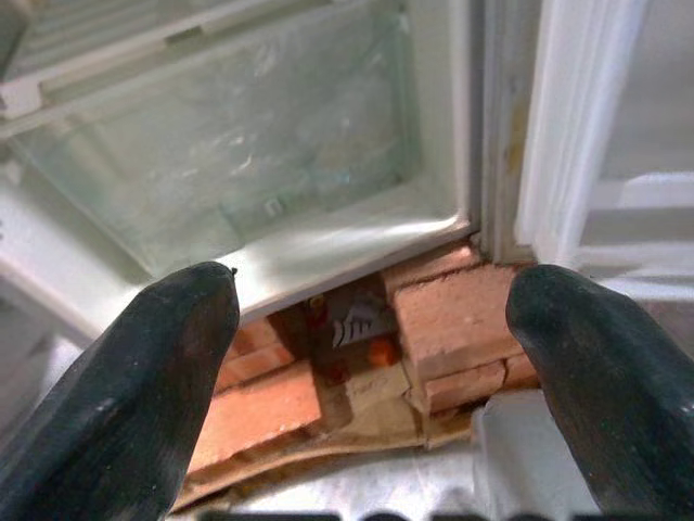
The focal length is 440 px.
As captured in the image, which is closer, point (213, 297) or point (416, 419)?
point (213, 297)

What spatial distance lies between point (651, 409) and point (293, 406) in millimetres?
577

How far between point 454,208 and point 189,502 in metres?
0.502

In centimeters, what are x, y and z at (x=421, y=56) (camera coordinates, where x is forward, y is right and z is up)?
(40.4, 6.6, 19.1)

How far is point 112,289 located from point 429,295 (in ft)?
1.181

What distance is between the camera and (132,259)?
1.645 ft

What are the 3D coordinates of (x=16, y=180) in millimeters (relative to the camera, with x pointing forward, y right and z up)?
(390, -302, 74)

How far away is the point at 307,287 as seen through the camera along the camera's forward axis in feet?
1.623

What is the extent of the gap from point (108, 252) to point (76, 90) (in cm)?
18.5

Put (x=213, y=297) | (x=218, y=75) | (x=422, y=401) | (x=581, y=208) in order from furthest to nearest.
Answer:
(x=422, y=401) → (x=218, y=75) → (x=581, y=208) → (x=213, y=297)

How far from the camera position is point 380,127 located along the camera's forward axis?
0.488 meters

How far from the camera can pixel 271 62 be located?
1.290 ft

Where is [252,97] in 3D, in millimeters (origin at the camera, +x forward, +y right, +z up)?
(414, -94, 157)

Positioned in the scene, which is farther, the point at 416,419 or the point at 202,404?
the point at 416,419

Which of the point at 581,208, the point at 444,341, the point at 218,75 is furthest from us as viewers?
the point at 444,341

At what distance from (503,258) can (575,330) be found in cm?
40.9

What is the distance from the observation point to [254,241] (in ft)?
1.770

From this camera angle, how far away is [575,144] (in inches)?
10.39

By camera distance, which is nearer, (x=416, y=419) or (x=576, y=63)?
(x=576, y=63)

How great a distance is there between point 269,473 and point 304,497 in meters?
0.058

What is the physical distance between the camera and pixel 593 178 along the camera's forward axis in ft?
0.921

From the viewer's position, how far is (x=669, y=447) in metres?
0.057

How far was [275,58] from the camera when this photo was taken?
0.391m
